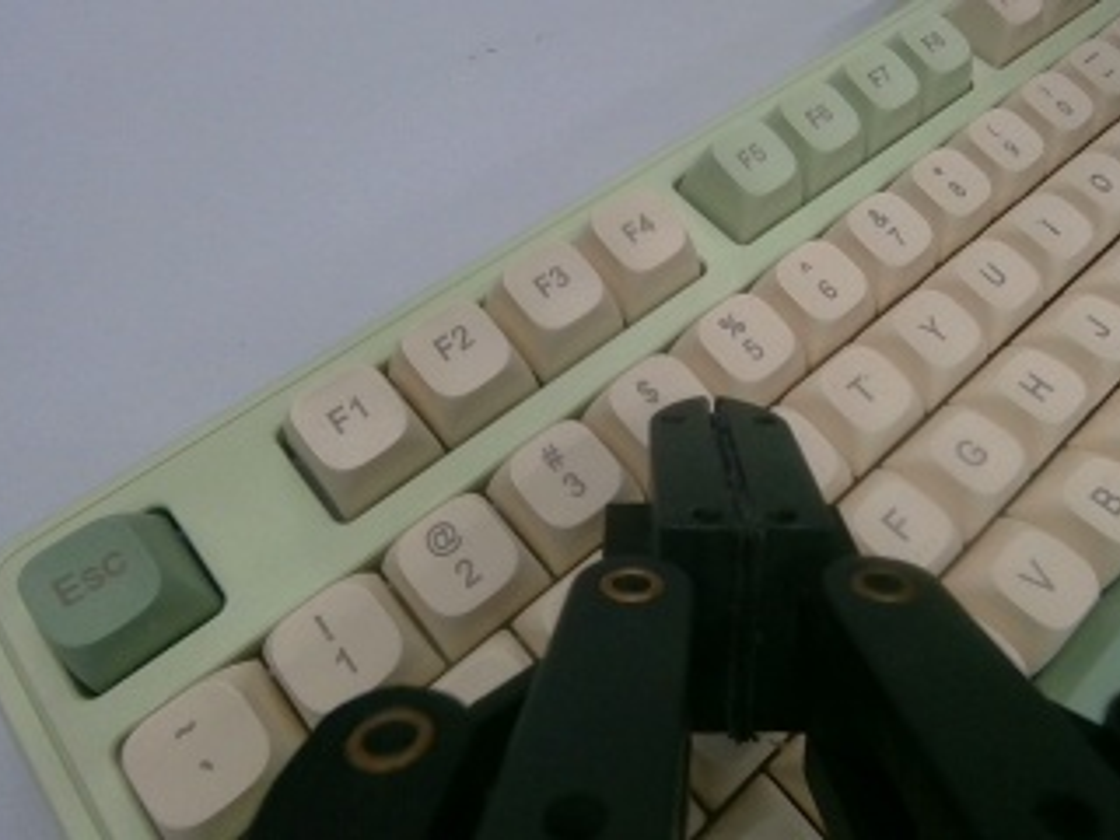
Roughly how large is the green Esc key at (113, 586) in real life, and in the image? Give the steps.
True size ~ 1.9 cm
Endpoints: (76, 532), (160, 653)
Size in the image = sqrt((160 - 76)**2 + (653 - 532)**2) = 147 px
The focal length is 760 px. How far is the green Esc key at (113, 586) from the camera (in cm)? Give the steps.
Distance = focal length * true size / size in the image = 760 * 1.9 / 147 = 9.8 cm
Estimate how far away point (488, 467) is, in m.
0.12
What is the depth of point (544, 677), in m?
0.06
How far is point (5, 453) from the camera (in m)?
0.15
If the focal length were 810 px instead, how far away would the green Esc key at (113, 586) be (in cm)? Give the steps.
Distance = focal length * true size / size in the image = 810 * 1.9 / 147 = 10.5 cm
